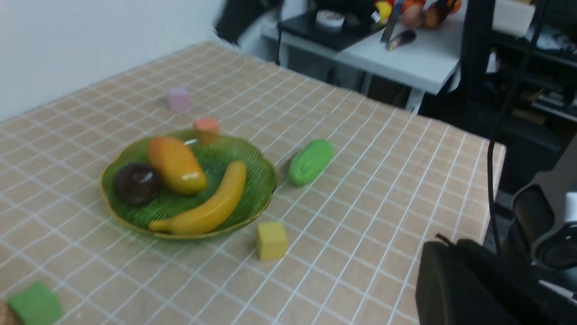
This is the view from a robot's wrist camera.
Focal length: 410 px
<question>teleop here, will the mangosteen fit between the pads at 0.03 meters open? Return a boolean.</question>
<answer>false</answer>
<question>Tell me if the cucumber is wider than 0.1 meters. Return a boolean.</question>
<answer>false</answer>
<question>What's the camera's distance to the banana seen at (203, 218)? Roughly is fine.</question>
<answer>approx. 0.55 meters</answer>
